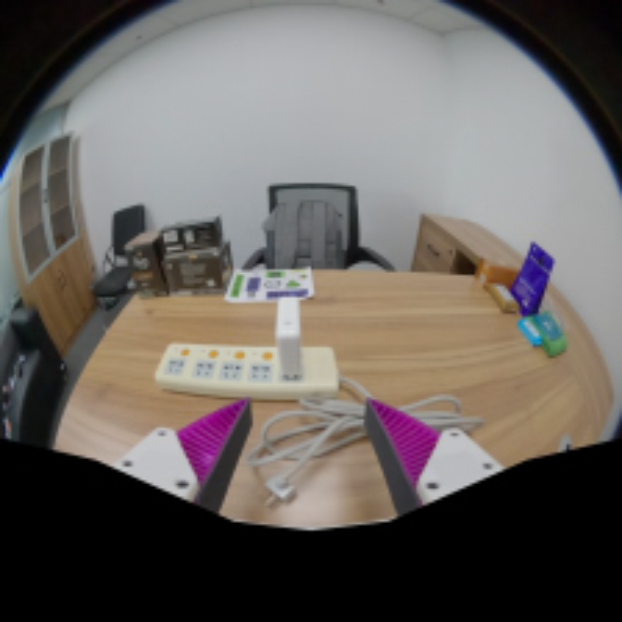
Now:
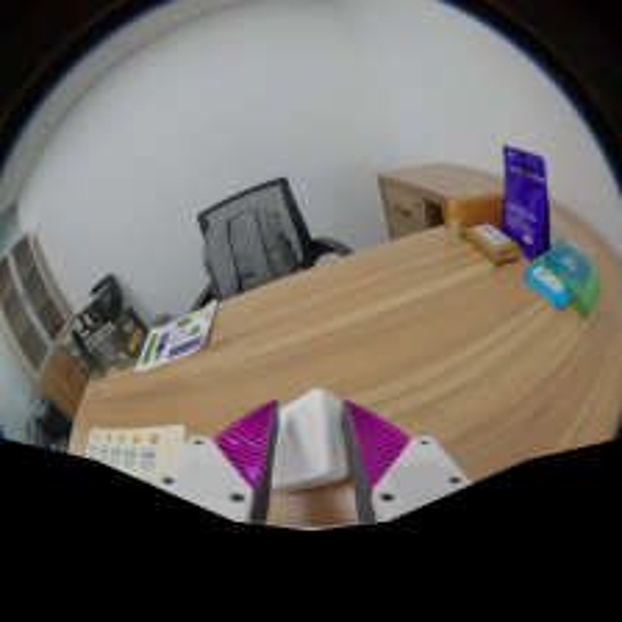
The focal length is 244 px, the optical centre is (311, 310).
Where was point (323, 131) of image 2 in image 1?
[388, 157]
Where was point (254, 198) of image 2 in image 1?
[325, 193]
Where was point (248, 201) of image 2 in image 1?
[320, 194]
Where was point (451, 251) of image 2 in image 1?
[477, 294]
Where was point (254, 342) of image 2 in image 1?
[358, 307]
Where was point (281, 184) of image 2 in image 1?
[350, 192]
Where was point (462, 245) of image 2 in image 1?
[483, 292]
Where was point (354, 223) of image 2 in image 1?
[381, 243]
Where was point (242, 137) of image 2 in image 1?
[320, 133]
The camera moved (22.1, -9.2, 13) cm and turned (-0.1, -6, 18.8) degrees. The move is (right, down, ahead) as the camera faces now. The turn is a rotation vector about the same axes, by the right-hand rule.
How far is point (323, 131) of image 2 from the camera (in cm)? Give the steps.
Match in image 1: (388, 157)
Lens distortion: too large to triangulate
Depth by eye ≈ 115.7 cm
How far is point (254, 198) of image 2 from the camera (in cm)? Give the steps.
Match in image 1: (325, 193)
Lens distortion: too large to triangulate
Depth by eye ≈ 88.9 cm
